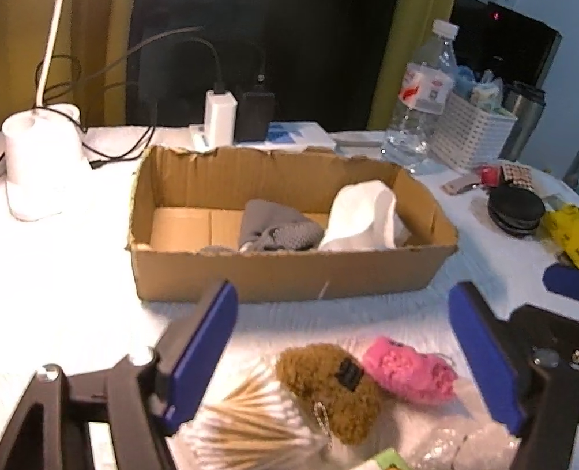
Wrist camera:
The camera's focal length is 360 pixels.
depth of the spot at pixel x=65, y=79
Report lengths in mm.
418 mm
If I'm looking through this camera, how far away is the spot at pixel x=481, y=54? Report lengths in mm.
1535 mm
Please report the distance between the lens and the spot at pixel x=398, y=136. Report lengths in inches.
17.7 in
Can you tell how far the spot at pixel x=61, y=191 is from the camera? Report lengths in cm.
30.8 cm
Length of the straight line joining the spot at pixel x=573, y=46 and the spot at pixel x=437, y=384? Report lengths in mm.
2191 mm
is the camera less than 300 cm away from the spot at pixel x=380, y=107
yes
